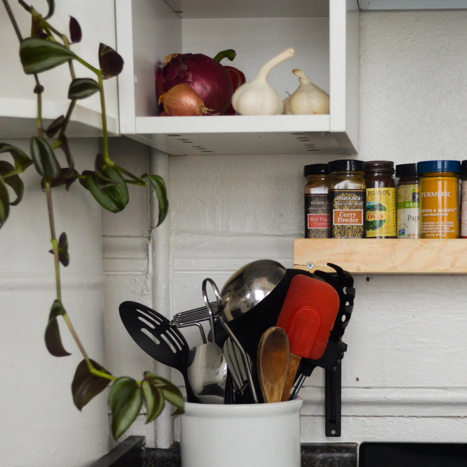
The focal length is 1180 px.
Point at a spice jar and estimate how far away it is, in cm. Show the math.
Position in the image: (347, 199)
Opposite edges: (346, 161), (347, 237)
Apparent span = √((347 − 346)² + (237 − 161)²) = 76 px
Physical span ≈ 9.9 cm
Depth = focal length × physical span ÷ apparent span = 1180 × 9.9 ÷ 76 = 153.7 cm
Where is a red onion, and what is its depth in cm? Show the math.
Position in the image: (196, 79)
Opposite edges: (158, 65), (232, 92)
Apparent span = √((232 − 158)² + (92 − 65)²) = 79 px
Physical span ≈ 9.8 cm
Depth = focal length × physical span ÷ apparent span = 1180 × 9.8 ÷ 79 = 146.4 cm
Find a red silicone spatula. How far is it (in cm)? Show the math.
Position in the image: (306, 321)
Opposite edges: (288, 399), (316, 278)
Apparent span = √((316 − 288)² + (399 − 278)²) = 124 px
Physical span ≈ 15.5 cm
Depth = focal length × physical span ÷ apparent span = 1180 × 15.5 ÷ 124 = 147.5 cm
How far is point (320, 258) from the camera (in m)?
1.515
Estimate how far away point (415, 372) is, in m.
1.647
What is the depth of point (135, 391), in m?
1.232
